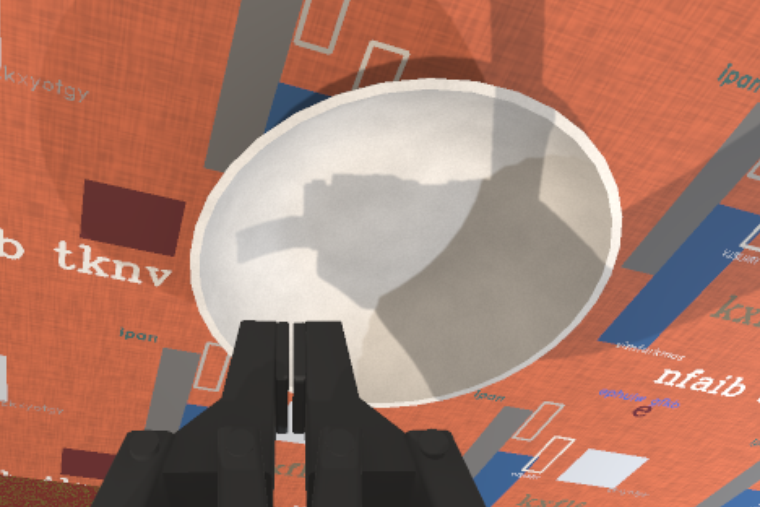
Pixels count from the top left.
Gripper aimed at the bowl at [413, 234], within 1 in?
A: Yes
B: No
B

Would the hand remain short of the bowl following a 6 in forward move along its axis?
A: No
B: Yes
A

Give me the range from the camera to the point at [109, 394].
A: 10.6 in
B: 22.1 in
C: 5.0 in
D: 46.4 in
A

Distance the end effector must still advance to draw even with the point at [742, 171]?
A: 3.7 in
B: 16.4 in
C: 7.7 in
D: 34.7 in
A

Quick one: lateral offset from the jaws to the point at [109, 394]?
A: left by 3.6 in
B: right by 3.6 in
A

Is the point at [742, 171] further left than the gripper is?
A: No
B: Yes
A

